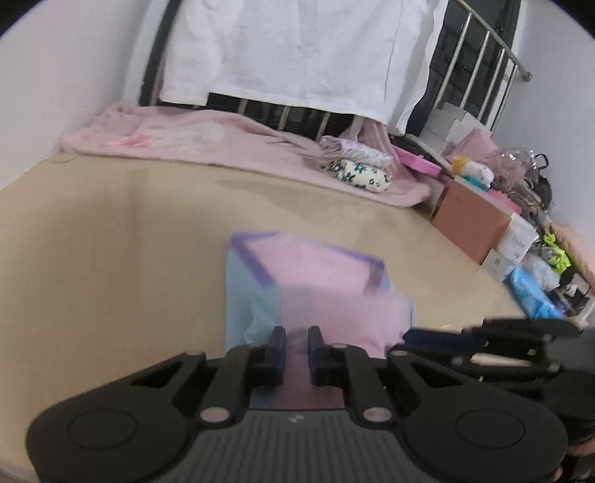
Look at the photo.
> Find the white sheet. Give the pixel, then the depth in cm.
(298,48), 57.6 cm
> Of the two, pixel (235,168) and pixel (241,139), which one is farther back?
Pixel (241,139)
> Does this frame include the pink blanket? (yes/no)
Yes
